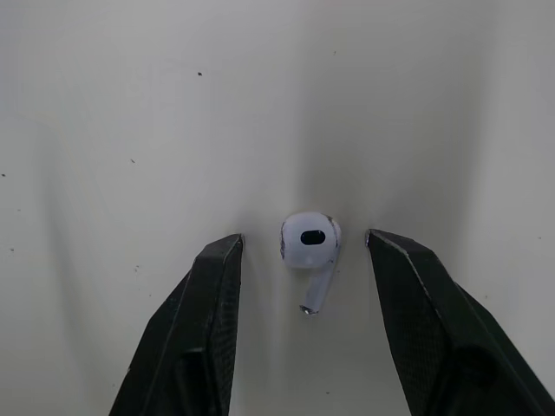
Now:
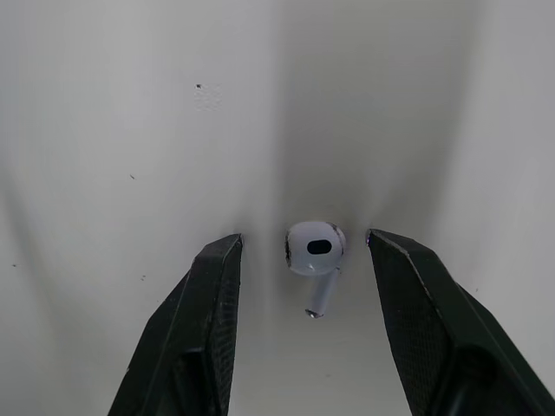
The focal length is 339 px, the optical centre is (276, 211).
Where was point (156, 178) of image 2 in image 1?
[155, 162]
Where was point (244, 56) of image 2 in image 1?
[244, 43]
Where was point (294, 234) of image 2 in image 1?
[288, 225]
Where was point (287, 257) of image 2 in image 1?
[281, 249]
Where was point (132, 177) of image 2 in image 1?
[131, 160]
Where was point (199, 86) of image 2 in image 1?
[200, 74]
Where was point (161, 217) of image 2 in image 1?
[158, 202]
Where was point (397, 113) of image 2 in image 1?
[394, 101]
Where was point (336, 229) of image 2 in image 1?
[331, 220]
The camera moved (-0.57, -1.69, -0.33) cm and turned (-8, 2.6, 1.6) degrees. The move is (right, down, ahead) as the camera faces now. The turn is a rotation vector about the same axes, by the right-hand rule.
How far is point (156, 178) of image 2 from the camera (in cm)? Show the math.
Same point in image 1: (155, 162)
Lens distortion: small
Corrected for the turn = (155, 162) rotated by (8, -2.6, -1.6) degrees = (131, 115)
Parallax in y = 115 - 178 = -63 px
Pixels from centre = 115 - 211 = -96 px
Depth = (focal length * move down - pixels from centre * move ahead) / parallax = (339 * (-1.69) - (-96) * (-0.33)) / (-63) = (-572.91 - 31.68) / (-63) = -604.59 / (-63) = 9.6 cm
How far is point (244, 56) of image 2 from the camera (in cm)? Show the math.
Same point in image 1: (244, 43)
Lens distortion: small
Corrected for the turn = (244, 43) rotated by (8, -2.6, -1.6) degrees = (219, -21)
Parallax in y = -21 - 56 = -77 px
Pixels from centre = -21 - 211 = -232 px
Depth = (focal length * move down - pixels from centre * move ahead) / parallax = (339 * (-1.69) - (-232) * (-0.33)) / (-77) = (-572.91 - 76.56) / (-77) = -649.47 / (-77) = 8.4 cm
